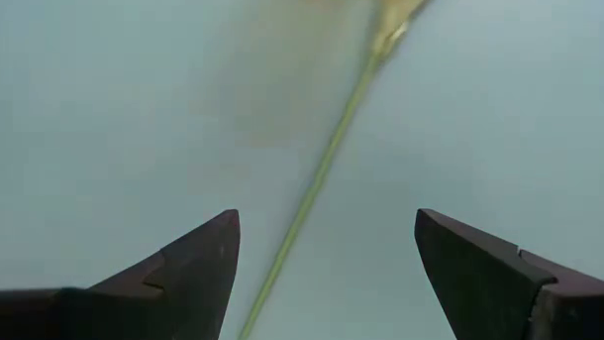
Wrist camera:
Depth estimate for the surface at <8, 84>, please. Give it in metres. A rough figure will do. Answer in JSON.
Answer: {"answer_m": 0.23}
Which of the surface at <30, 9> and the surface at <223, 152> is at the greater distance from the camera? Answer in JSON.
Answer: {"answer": "surface at <30, 9>"}
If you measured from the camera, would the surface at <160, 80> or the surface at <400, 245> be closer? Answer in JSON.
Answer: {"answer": "surface at <400, 245>"}
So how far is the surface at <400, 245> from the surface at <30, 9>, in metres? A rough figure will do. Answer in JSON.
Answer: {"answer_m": 0.30}
